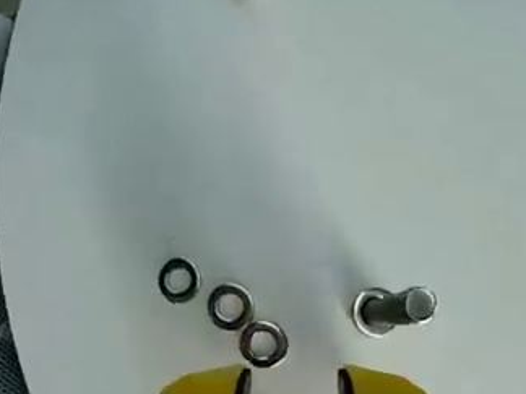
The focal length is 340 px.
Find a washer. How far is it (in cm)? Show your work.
Location: (176, 265)
Opposite edges: (179, 258), (179, 302)
Size in the image = 302 - 258 = 44 px
Real size ~ 1.9 cm
Distance from the camera = focal length * real size / size in the image = 340 * 1.9 / 44 = 14.7 cm
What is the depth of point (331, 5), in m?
0.19
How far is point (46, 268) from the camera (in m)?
0.14
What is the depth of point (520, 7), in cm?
19.3
